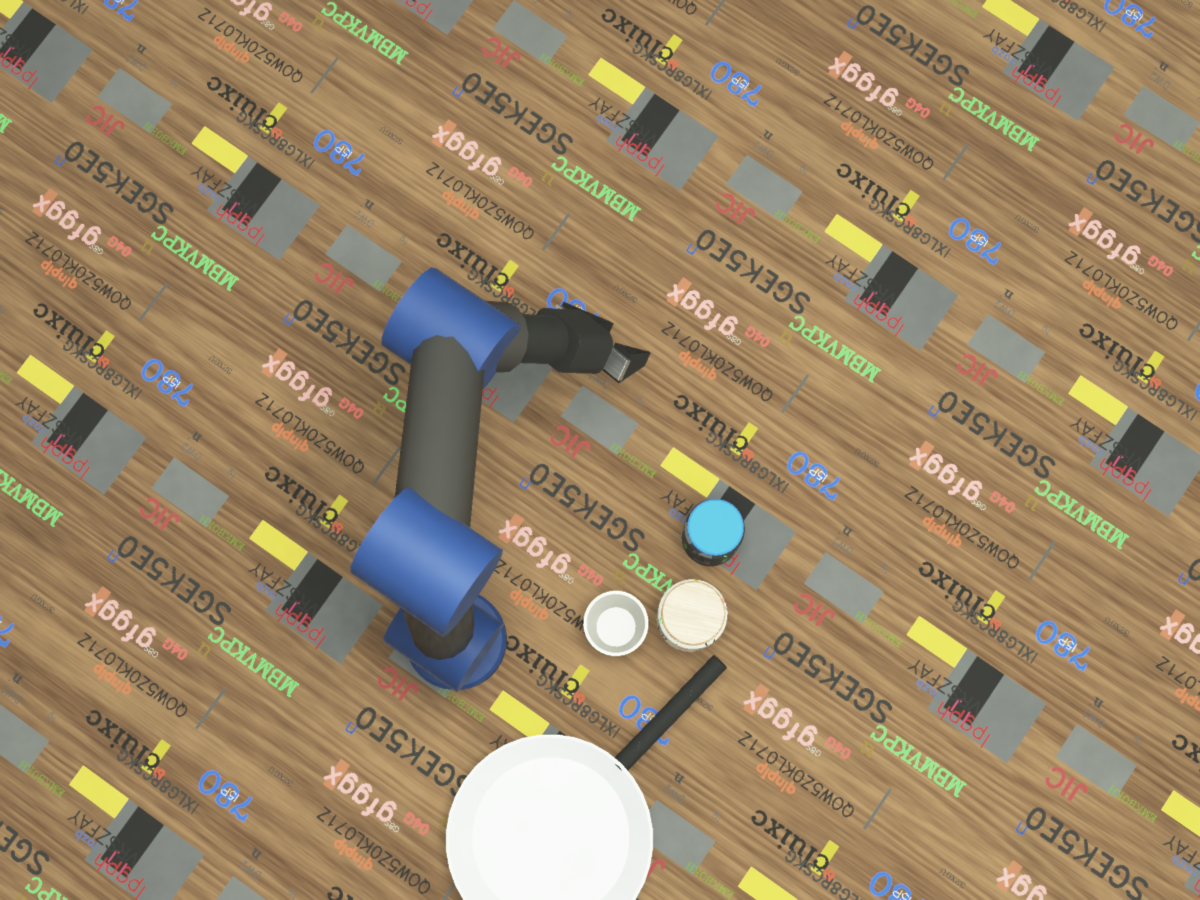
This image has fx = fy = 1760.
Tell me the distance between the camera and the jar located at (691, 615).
Around 6.6 ft.
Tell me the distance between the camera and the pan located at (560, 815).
Around 6.8 ft.
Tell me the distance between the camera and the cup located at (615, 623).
Around 7.0 ft.
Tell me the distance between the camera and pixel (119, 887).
Around 6.8 ft.
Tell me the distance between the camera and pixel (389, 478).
Around 7.1 ft.
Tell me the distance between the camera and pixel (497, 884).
Around 6.8 ft.
